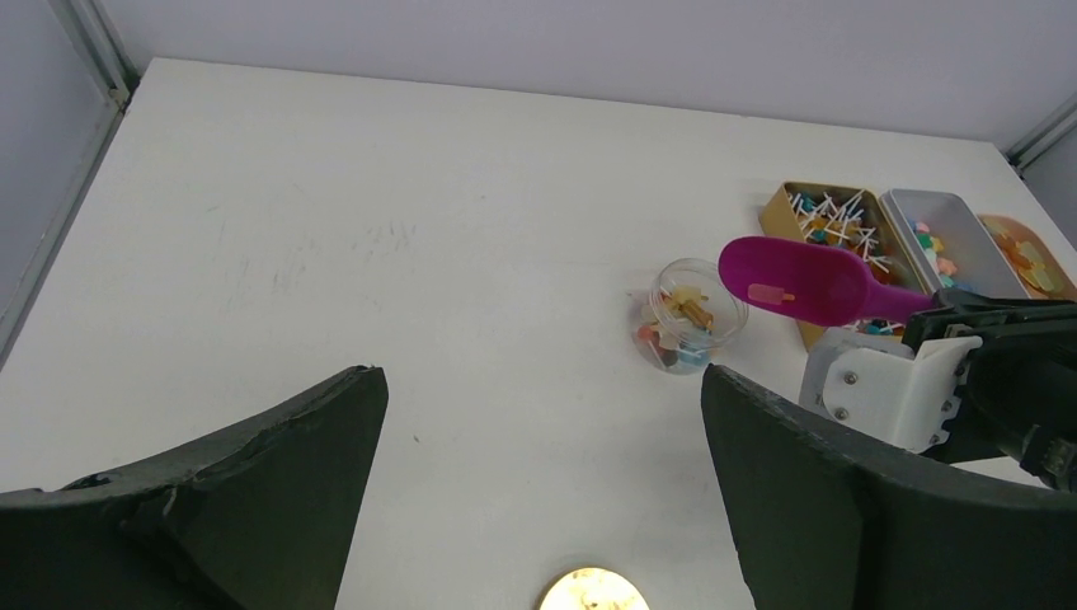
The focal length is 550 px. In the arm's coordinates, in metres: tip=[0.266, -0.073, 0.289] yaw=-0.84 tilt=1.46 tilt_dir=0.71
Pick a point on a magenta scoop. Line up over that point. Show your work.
Magenta scoop: at (809, 282)
Where the gripper would land: (467, 554)
Error right in the picture ≈ 0.234 m
Error up in the picture ≈ 0.177 m
Picture right, in the arm's axes = (cos(yaw), sin(yaw)) = (cos(-0.84), sin(-0.84)) = (0.667, -0.745)
Picture up, in the arm's axes = (-sin(yaw), cos(yaw)) = (0.745, 0.667)
Move = error right × picture right + error up × picture up = 0.234 × (0.667, -0.745) + 0.177 × (0.745, 0.667) = (0.288, -0.056) m
Target = tip + move = (0.266, -0.073) + (0.288, -0.056) = (0.554, -0.129) m
Distance to move = √(0.288² + (-0.056)²) = 0.293 m
Lined up before the move (within 0.02 m)? 0.293 ≥ 0.02, so no
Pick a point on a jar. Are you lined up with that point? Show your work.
Jar: at (690, 320)
Where the gripper would land: (467, 554)
Error right in the picture ≈ 0.164 m
Error up in the picture ≈ 0.174 m
Picture right, in the arm's axes = (cos(yaw), sin(yaw)) = (cos(-0.84), sin(-0.84)) = (0.667, -0.745)
Picture up, in the arm's axes = (-sin(yaw), cos(yaw)) = (0.745, 0.667)
Move = error right × picture right + error up × picture up = 0.164 × (0.667, -0.745) + 0.174 × (0.745, 0.667) = (0.239, -0.006) m
Target = tip + move = (0.266, -0.073) + (0.239, -0.006) = (0.505, -0.079) m
Distance to move = √(0.239² + (-0.006)²) = 0.239 m
Lined up (within 0.02 m)? 0.239 ≥ 0.02, so no
